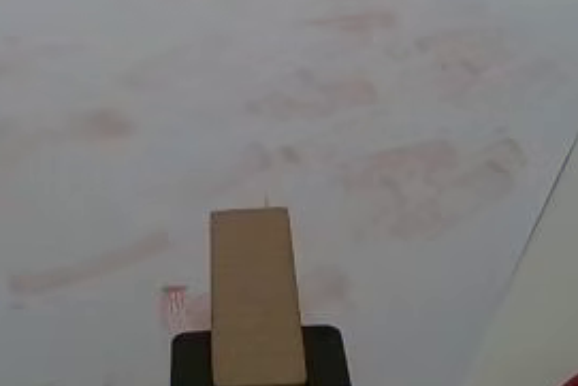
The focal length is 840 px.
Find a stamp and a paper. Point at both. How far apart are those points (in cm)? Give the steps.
Stamp: at (254, 306), depth: about 17.5 cm
Paper: at (90, 182), depth: about 25.0 cm
Difference across the image: about 5.2 cm
Depth difference = 25.0 - 17.5 = 7.5 cm
Distance = sqrt(difference across the image^2 + depth difference^2) = sqrt(5.2^2 + 7.5^2) = 9.1 cm
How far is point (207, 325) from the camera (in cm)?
21.7
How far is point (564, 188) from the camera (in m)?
0.26
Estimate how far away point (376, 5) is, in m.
0.32
